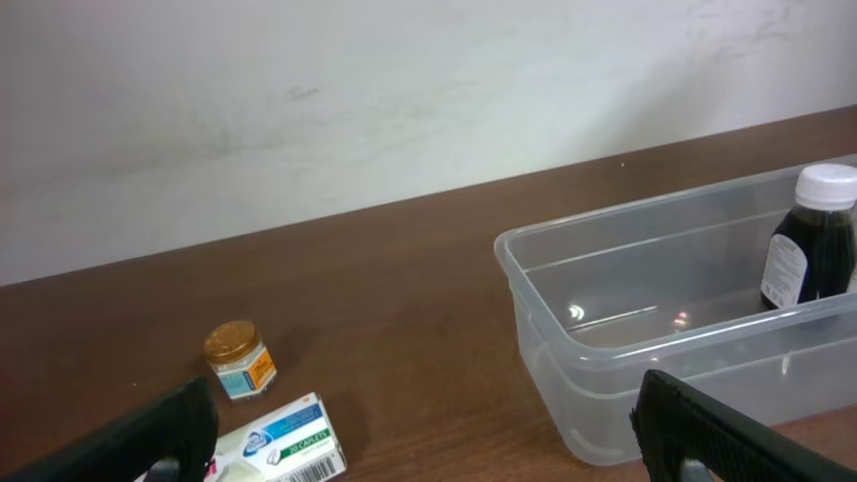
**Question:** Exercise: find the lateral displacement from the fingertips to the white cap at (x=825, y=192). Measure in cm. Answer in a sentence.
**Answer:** The off-center distance of the white cap at (x=825, y=192) from the gripper centerline is 24.8cm to the right.

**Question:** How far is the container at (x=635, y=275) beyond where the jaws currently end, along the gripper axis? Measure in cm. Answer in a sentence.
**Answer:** The forward distance from the fingertips along the approach axis to the container at (x=635, y=275) is 21.9cm.

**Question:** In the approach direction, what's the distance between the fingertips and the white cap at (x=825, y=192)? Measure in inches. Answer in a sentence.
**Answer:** The forward distance from the fingertips along the approach axis to the white cap at (x=825, y=192) is 7.3in.

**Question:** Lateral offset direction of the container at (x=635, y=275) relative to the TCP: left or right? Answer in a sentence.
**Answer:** Aligning the TCP with the container at (x=635, y=275) requires a shift to the right.

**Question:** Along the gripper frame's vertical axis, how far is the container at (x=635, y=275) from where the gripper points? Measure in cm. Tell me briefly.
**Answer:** You'd move 9.8cm down.

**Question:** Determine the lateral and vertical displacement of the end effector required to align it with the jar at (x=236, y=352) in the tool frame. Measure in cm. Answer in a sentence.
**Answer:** It's 14.0cm to the left and 13.8cm down in the gripper's frame.

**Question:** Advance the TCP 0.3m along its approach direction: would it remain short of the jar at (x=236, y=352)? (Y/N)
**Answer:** N

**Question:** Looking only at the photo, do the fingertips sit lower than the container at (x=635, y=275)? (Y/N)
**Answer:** Y.

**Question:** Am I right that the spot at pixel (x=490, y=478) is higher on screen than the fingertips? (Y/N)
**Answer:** N.

